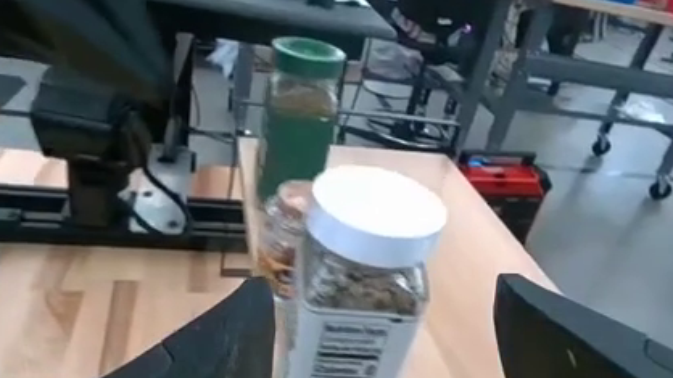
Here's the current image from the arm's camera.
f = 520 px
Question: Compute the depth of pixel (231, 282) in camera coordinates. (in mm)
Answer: 508 mm.

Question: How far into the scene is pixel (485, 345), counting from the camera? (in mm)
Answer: 280 mm.

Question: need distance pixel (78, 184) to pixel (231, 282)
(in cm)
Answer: 16.9 cm.

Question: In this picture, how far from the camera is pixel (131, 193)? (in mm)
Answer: 552 mm.

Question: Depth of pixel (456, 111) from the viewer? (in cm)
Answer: 277.6 cm.

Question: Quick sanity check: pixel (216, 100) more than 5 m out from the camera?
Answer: No.

